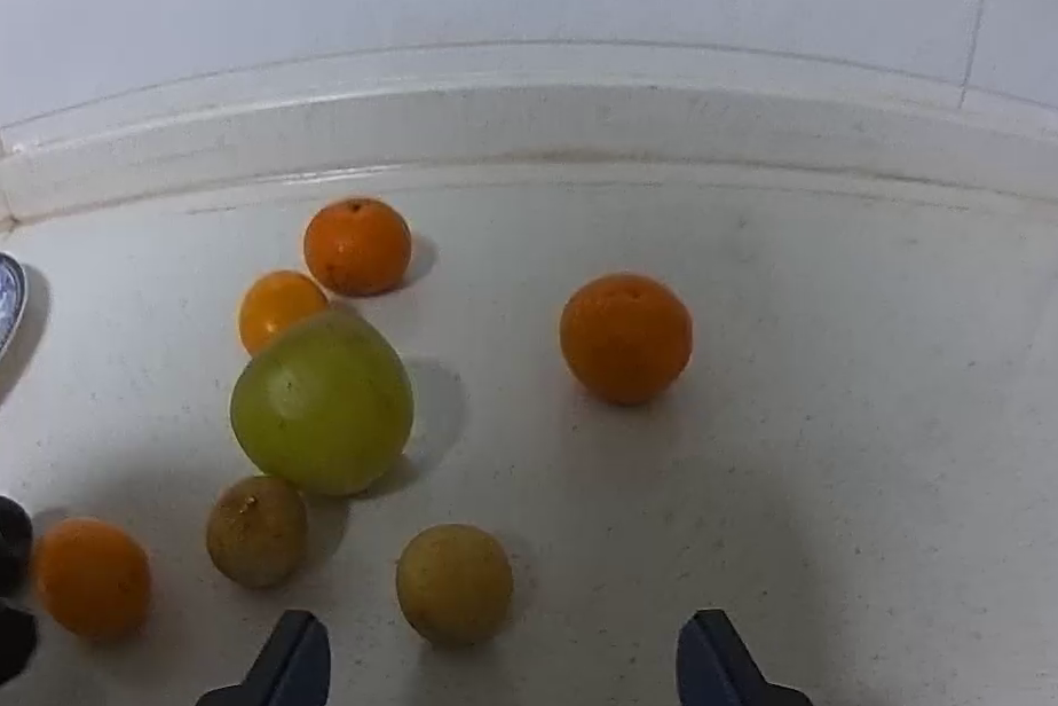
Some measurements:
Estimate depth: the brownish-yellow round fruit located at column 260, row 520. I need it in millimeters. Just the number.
162
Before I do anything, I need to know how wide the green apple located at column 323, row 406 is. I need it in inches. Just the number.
1.8
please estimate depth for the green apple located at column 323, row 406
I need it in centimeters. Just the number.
16.8
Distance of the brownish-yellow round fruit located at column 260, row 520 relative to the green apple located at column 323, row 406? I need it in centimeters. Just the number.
3.2
